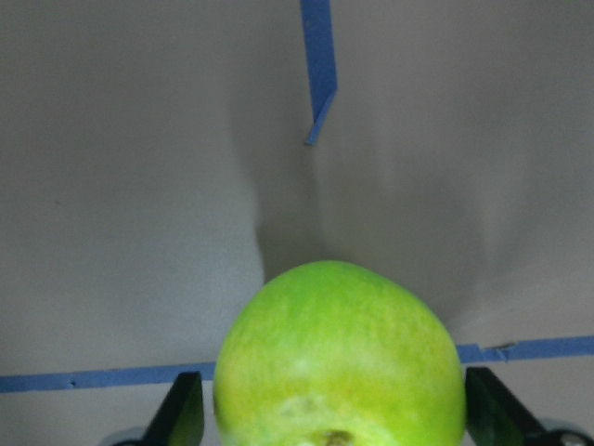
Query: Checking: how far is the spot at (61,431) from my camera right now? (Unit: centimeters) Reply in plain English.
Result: The camera is 21.7 cm from the spot at (61,431).
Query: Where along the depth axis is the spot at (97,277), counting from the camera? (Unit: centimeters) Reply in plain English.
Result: Its depth is about 18.4 cm.
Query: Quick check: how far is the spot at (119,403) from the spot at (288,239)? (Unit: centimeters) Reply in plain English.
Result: They're about 12.2 cm apart.
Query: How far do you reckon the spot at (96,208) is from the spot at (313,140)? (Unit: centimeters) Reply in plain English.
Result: Around 9.2 cm, point to point.
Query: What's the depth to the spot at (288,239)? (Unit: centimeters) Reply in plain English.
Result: It's about 17.2 cm away.
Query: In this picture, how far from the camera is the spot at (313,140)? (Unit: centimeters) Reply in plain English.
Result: The depth is 15.8 cm.
